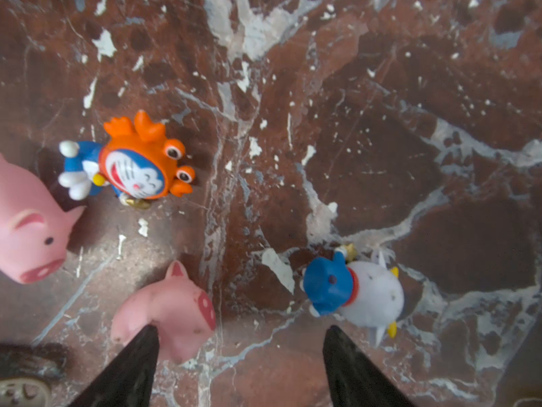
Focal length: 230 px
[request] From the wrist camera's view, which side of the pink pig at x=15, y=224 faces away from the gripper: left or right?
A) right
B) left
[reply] B)
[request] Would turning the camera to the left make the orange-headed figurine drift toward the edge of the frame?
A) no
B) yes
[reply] A)
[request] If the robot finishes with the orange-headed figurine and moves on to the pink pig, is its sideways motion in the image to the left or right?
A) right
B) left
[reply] B)
